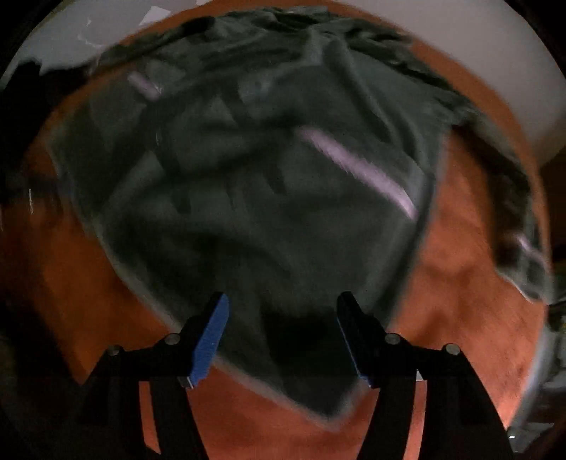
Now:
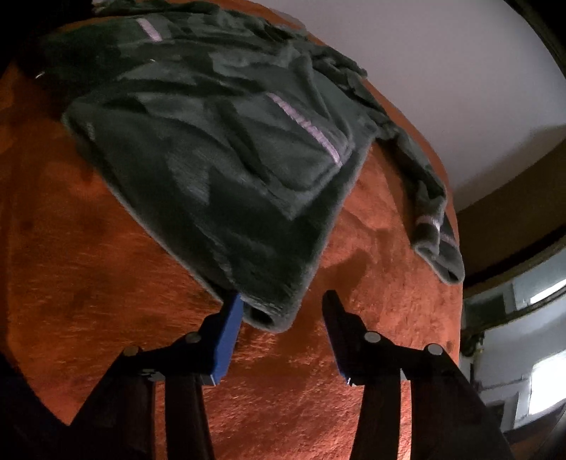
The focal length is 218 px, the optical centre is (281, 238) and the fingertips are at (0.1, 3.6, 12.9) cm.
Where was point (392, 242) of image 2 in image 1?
[476, 278]
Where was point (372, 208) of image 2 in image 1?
[453, 240]
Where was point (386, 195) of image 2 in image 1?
[467, 209]
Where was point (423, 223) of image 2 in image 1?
[510, 245]
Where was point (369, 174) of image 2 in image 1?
[447, 188]
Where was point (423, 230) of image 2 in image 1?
[510, 255]
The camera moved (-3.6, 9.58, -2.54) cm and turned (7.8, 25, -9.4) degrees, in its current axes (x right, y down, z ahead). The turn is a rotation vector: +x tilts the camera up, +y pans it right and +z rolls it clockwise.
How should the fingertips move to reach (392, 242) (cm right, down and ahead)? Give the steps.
Same point in image 1: (476, 278)
Lens distortion: too large to triangulate
Depth: about 24.9 cm
Right of the camera: about 14.1 cm
Down from the camera: about 0.5 cm
From the fingertips = (right, down, depth) - fingertips = (14.1, 0.5, 24.9) - (0.1, 3.6, 12.9) = (14.0, -3.1, 12.0) cm
Between the fingers? no
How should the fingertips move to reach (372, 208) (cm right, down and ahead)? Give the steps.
Same point in image 1: (453, 240)
Lens distortion: too large to triangulate
Depth: about 25.7 cm
Right of the camera: about 11.6 cm
Down from the camera: about -3.7 cm
From the fingertips = (right, down, depth) - fingertips = (11.6, -3.7, 25.7) - (0.1, 3.6, 12.9) = (11.5, -7.3, 12.8) cm
Between the fingers? no
